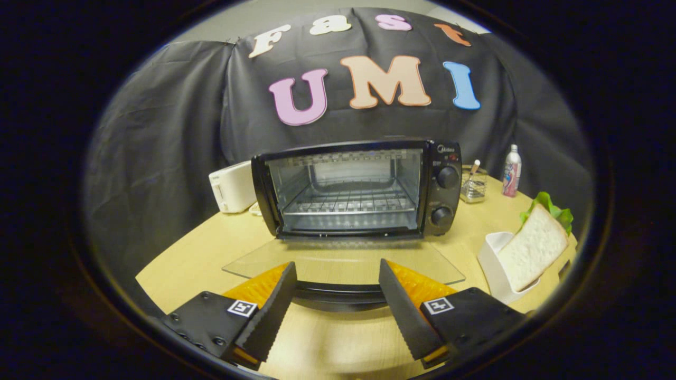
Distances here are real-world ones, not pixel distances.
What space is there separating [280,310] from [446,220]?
27.6cm

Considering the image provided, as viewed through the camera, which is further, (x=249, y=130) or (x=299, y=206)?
(x=249, y=130)

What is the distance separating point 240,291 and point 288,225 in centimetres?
25.3

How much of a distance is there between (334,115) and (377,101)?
0.684 ft

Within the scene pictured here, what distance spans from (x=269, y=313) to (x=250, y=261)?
29.0cm

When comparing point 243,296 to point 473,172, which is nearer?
point 243,296

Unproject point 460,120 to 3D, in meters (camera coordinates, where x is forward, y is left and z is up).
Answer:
(0.584, -0.550, 0.410)

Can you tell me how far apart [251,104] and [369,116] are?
2.129 feet

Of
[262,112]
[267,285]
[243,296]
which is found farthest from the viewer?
[262,112]

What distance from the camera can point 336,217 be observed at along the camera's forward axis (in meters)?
0.35

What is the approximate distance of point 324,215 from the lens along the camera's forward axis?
1.152 ft

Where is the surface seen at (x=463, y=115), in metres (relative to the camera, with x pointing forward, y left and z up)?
(0.567, -0.568, 0.438)

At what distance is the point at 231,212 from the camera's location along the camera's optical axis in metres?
0.56

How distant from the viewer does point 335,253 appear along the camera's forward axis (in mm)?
313

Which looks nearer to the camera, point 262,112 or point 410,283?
point 410,283

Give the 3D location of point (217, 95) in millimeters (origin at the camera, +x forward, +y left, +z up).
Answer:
(662, 767, 716)

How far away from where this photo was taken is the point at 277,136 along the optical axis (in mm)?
793

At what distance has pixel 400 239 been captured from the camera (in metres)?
0.29

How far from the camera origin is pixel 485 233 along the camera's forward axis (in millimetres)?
266

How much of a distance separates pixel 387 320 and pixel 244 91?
1204mm

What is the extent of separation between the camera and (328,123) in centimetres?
72.6

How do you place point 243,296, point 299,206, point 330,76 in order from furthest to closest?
point 330,76 → point 299,206 → point 243,296

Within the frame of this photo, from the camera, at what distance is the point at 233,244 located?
14.49 inches
